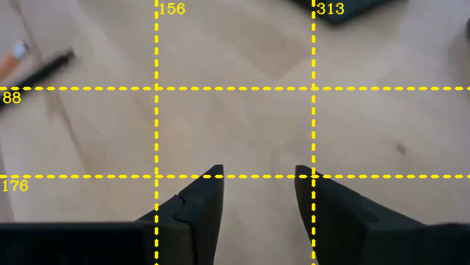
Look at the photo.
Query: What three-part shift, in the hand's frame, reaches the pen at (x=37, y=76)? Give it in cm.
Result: 19.0 to the left / 2.9 up / 12.0 forward
